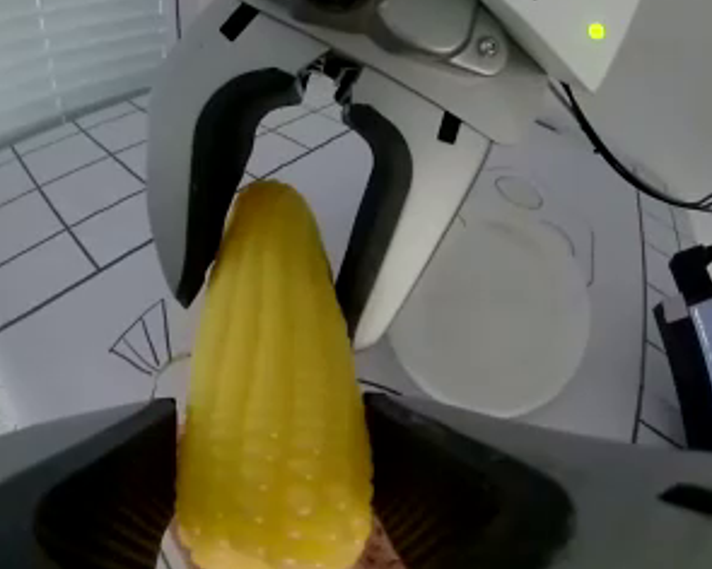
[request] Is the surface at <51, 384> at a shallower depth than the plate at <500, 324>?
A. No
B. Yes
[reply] B. Yes
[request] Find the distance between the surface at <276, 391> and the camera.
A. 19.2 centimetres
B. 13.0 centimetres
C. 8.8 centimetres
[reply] C. 8.8 centimetres
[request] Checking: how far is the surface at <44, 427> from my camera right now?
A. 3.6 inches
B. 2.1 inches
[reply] B. 2.1 inches
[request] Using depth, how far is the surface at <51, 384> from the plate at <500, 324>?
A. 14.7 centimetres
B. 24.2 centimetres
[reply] B. 24.2 centimetres
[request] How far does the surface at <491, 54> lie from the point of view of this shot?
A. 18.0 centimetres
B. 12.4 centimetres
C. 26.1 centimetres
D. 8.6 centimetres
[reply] D. 8.6 centimetres
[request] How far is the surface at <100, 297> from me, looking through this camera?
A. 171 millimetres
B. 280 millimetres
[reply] A. 171 millimetres
